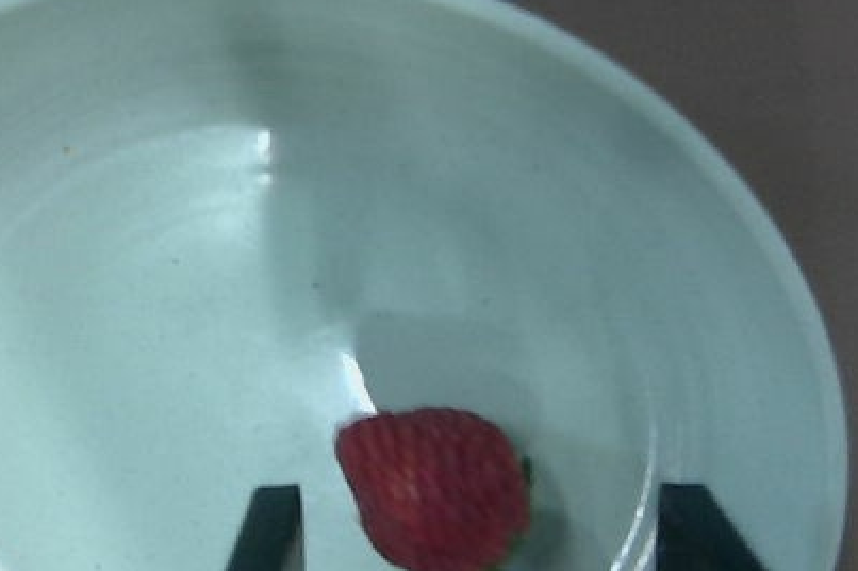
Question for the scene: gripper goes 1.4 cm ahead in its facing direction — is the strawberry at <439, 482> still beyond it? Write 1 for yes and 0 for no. 1
